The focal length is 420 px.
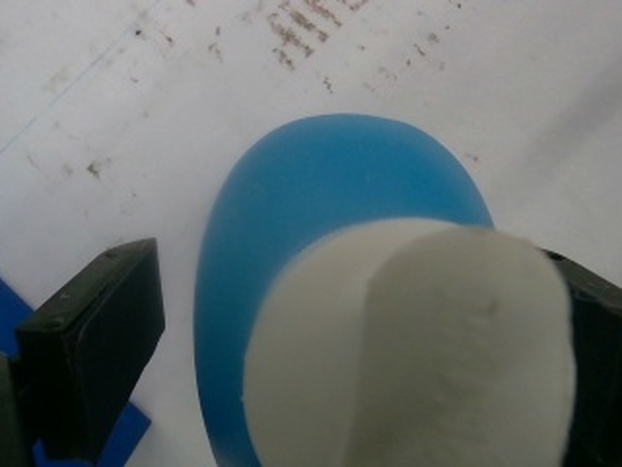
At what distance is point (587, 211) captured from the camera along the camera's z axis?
24.2 centimetres

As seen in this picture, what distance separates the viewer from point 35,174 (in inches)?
8.35

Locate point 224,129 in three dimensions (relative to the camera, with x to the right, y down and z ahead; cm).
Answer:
(-4.6, -5.5, 22.1)

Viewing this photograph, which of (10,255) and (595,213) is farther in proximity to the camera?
(595,213)

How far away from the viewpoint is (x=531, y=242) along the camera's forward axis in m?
0.239

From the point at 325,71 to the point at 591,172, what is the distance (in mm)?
157

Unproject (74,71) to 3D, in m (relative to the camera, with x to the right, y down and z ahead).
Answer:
(-0.124, -0.085, 0.213)

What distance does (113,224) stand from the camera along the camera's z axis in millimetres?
217

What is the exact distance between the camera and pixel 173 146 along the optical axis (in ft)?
0.717

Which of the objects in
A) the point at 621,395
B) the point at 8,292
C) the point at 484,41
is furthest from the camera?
the point at 484,41

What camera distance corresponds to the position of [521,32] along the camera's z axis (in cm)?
23.5

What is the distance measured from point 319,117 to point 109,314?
0.171 m

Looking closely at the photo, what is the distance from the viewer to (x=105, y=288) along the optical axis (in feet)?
0.254

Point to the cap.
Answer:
(416, 341)

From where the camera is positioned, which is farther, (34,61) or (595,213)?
(595,213)

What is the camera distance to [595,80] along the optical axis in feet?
0.787

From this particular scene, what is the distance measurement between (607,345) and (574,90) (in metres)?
0.217

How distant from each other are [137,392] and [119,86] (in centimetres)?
16.3
